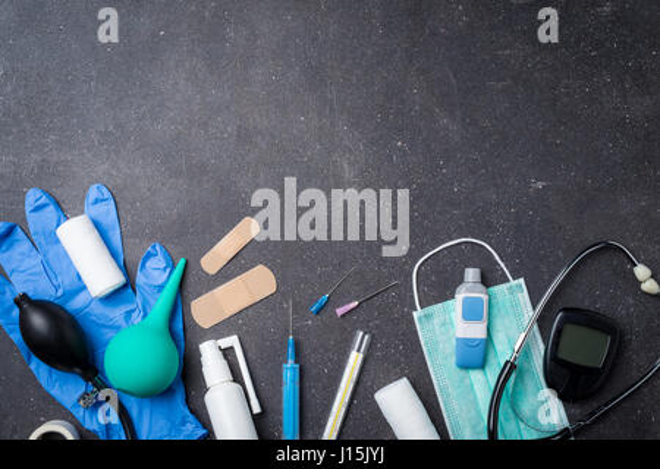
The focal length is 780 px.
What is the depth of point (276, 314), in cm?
67.0
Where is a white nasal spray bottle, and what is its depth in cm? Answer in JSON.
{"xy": [228, 392], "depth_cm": 64.4}
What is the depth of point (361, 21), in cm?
68.3
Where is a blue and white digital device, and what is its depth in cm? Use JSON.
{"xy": [471, 320], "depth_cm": 64.3}
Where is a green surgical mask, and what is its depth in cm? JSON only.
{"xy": [481, 381], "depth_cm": 65.6}
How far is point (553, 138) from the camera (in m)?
0.672
